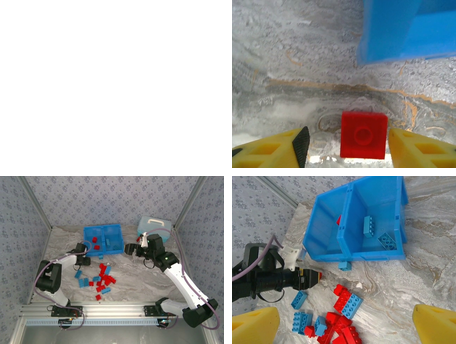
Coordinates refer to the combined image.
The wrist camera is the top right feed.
Which way is the red brick seen at (363, 134), left or right of the gripper jaws?
Answer:
Aligning the TCP with the red brick seen at (363, 134) requires a shift to the right.
The red brick seen at (363, 134) — depth?
Answer:
The image puts the red brick seen at (363, 134) at a depth of 3.8in.
